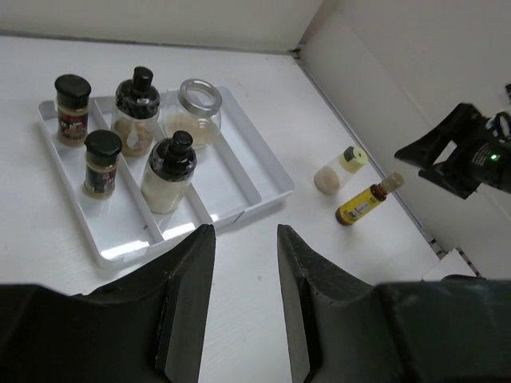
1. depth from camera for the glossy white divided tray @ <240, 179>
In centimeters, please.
56.3 cm
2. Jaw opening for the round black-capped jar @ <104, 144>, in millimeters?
35 mm
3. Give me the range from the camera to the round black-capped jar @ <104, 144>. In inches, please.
14.5 in
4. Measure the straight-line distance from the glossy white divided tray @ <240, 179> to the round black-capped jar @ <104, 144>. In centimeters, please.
24.9 cm
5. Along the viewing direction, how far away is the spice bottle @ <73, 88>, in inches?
15.4 in
